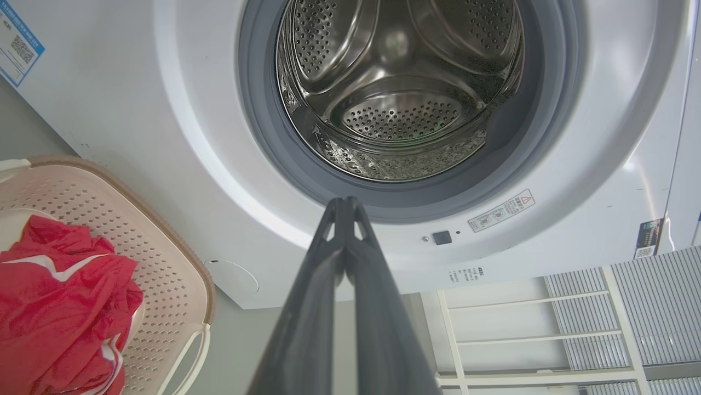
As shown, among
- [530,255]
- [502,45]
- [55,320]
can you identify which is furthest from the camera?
[502,45]

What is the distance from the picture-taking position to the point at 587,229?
1.027ft

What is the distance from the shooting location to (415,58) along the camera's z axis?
1.993ft

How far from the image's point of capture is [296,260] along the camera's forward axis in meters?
0.442

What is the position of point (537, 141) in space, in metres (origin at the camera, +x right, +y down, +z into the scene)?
(0.201, -0.050, 0.279)

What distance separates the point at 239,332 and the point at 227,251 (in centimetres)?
25.0

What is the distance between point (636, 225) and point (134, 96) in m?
0.614

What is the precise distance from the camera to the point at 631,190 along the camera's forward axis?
0.907 feet

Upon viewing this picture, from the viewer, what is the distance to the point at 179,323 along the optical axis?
39.7cm

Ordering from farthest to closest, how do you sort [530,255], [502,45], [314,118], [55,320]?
[314,118] > [502,45] > [530,255] > [55,320]

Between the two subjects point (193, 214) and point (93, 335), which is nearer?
point (93, 335)

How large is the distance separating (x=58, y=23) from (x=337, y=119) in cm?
53.5

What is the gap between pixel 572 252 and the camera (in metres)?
0.336

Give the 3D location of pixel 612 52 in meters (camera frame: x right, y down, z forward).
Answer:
(0.236, -0.121, 0.226)

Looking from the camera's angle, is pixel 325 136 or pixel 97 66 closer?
pixel 97 66

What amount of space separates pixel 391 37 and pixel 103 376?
720 mm

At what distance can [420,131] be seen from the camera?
0.725 metres

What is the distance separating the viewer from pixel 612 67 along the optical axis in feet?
0.758

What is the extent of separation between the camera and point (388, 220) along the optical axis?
38.2cm

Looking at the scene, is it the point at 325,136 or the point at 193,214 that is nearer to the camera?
the point at 193,214

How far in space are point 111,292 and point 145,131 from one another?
197mm

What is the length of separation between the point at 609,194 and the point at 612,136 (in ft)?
0.217

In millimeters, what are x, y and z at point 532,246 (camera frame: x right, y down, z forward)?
(239, 74, 341)
